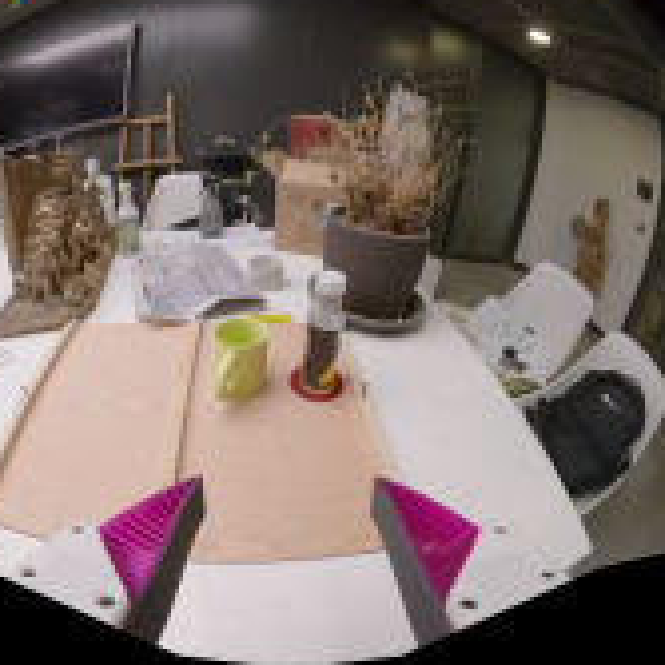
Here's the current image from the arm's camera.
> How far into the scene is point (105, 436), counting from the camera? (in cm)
approx. 38.6 cm
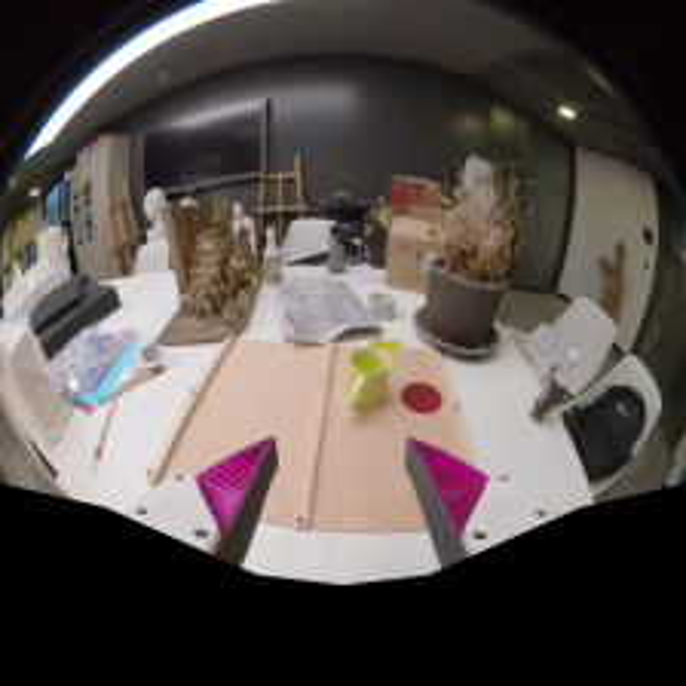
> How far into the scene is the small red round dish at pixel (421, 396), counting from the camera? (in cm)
approx. 54.3 cm
